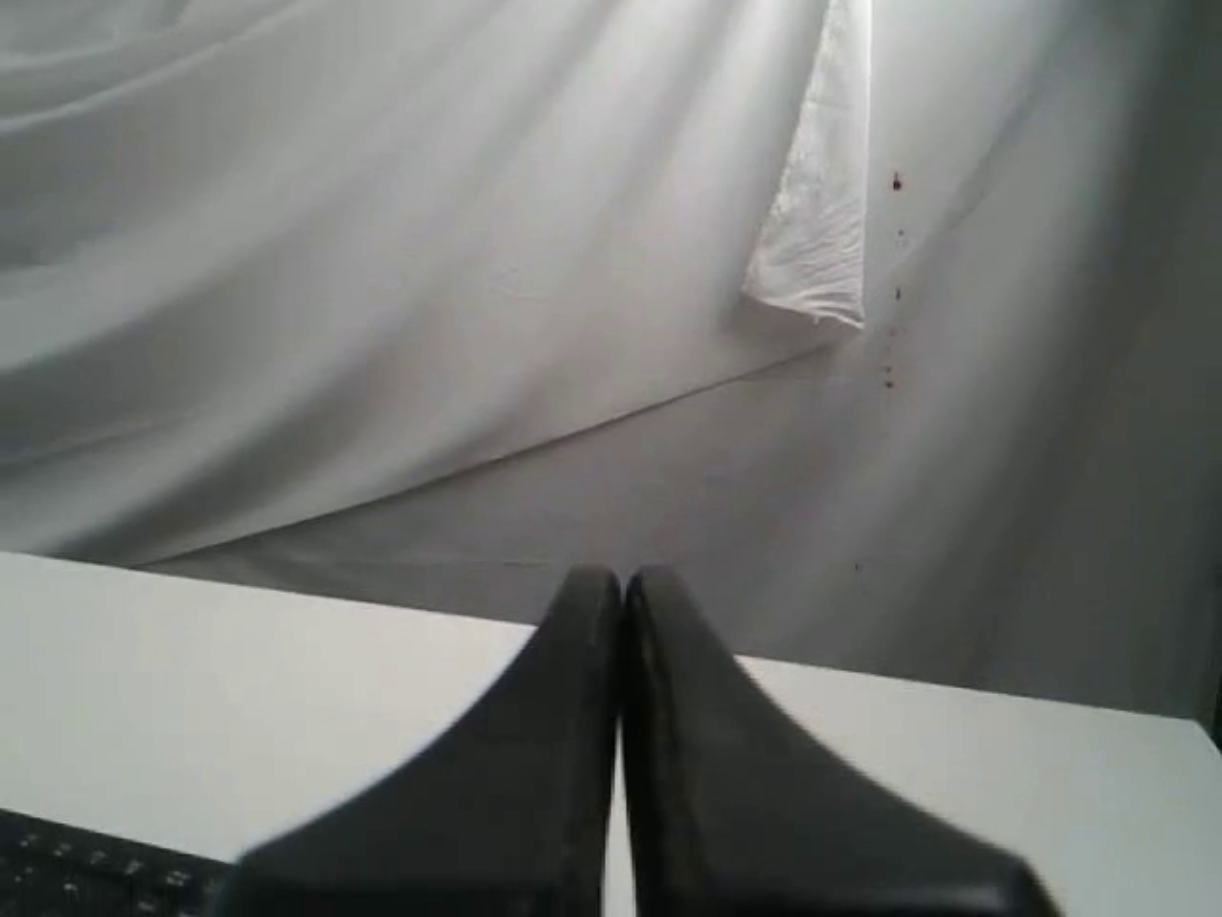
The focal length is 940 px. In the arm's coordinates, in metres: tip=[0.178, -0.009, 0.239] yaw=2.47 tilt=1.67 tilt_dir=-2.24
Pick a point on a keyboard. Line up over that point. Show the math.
Keyboard: at (62, 870)
Going straight down, the gripper lands: below the picture
Offset right in the picture ≈ -0.228 m
Offset up in the picture ≈ 0.247 m
Picture right, in the arm's axes = (cos(yaw), sin(yaw)) = (cos(2.47), sin(2.47)) = (-0.783, 0.622)
Picture up, in the arm's axes = (-sin(yaw), cos(yaw)) = (-0.622, -0.783)
Move = offset right × picture right + offset up × picture up = -0.228 × (-0.783, 0.622) + 0.247 × (-0.622, -0.783) = (0.025, -0.335) m
Goal = tip + move = (0.178, -0.009) + (0.025, -0.335) = (0.203, -0.344) m
Length of the move = √(0.025² + (-0.335)²) = 0.336 m
Lined up to begin with (within 0.02 m)? 0.336 ≥ 0.02, so no
